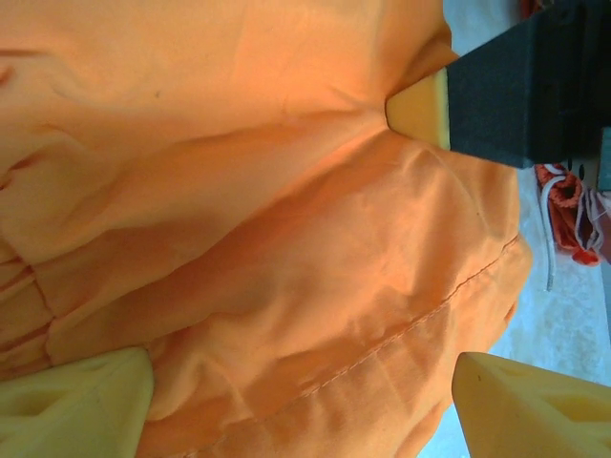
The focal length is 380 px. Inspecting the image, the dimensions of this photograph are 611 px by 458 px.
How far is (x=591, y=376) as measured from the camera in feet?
1.531

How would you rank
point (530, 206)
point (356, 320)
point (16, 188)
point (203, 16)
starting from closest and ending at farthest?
point (16, 188) < point (203, 16) < point (356, 320) < point (530, 206)

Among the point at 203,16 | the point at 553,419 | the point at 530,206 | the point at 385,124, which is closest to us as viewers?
the point at 553,419

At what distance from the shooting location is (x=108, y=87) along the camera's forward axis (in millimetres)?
96

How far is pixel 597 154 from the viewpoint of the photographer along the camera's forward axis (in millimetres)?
132

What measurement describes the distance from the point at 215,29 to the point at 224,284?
0.247 feet

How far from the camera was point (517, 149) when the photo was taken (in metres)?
0.155

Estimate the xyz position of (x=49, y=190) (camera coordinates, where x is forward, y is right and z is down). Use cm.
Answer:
(8.9, -6.0, -1.0)

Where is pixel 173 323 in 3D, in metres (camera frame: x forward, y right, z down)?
(0.100, -0.033, 0.024)

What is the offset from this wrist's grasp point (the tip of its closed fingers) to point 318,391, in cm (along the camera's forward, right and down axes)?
(2.3, 0.5, 1.5)

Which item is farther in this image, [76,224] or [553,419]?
[76,224]

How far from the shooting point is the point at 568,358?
16.13 inches

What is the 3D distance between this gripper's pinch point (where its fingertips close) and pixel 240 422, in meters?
0.028

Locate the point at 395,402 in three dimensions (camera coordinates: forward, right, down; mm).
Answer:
(126, 33, 57)

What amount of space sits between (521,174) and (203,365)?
1.166 feet

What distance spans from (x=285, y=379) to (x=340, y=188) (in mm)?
71

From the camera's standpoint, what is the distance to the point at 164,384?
0.096 metres

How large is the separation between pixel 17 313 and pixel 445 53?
0.191 m

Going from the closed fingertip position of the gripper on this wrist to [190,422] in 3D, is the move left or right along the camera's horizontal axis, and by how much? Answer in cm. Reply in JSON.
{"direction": "left", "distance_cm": 3.0}

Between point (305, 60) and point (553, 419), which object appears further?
point (305, 60)

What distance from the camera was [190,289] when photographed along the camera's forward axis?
0.347 ft

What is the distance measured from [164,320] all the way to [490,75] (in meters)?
0.152

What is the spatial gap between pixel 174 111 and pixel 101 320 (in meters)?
0.061

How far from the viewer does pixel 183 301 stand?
0.103m

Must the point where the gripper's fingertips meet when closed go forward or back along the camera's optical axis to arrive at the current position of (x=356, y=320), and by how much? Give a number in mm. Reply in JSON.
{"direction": "forward", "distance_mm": 38}

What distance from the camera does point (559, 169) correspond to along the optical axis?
368 mm

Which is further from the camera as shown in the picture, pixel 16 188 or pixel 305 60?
pixel 305 60
